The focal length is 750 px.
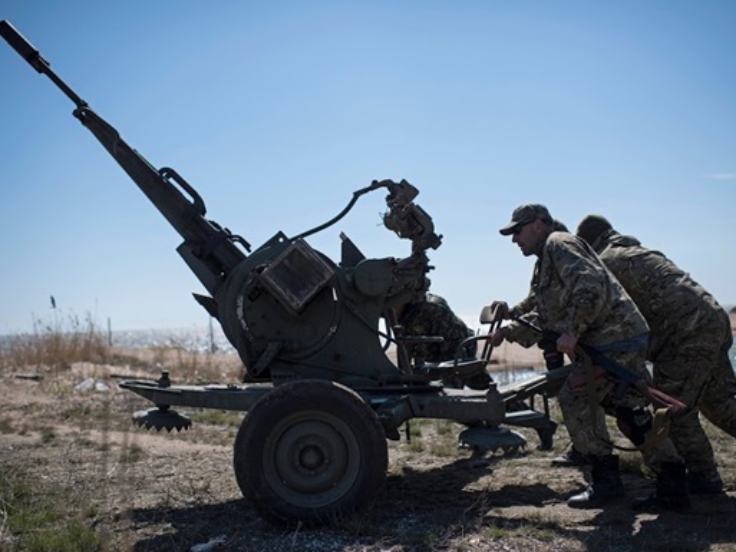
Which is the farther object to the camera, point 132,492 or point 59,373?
point 59,373

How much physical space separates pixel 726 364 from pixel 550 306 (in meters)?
1.76

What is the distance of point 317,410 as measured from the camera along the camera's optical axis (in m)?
5.05

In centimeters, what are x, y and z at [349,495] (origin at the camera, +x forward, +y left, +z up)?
(498, 12, -146)

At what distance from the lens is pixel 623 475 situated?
6627mm

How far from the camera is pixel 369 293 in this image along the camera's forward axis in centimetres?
592

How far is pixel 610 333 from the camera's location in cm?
530

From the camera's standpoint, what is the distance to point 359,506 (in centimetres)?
497

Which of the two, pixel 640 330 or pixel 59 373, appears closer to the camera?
pixel 640 330

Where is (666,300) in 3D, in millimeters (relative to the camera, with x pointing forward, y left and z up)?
(5960, -2393, -196)

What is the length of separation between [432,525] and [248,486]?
1253 mm

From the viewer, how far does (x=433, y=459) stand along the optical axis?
7.53 metres

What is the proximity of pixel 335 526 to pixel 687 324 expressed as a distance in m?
3.16

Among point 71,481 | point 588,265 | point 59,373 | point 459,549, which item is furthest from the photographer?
point 59,373

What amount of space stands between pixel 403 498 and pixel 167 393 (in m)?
2.02

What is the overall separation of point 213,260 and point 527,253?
8.82 feet

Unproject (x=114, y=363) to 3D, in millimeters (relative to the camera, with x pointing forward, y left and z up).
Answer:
(16643, 5592, -1929)

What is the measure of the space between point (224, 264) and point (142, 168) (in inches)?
45.7

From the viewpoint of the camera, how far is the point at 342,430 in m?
5.07

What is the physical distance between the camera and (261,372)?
5.95 m

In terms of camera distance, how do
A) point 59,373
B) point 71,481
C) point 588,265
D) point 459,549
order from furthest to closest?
point 59,373
point 71,481
point 588,265
point 459,549

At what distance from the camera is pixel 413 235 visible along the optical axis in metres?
6.26

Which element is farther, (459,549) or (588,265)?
(588,265)
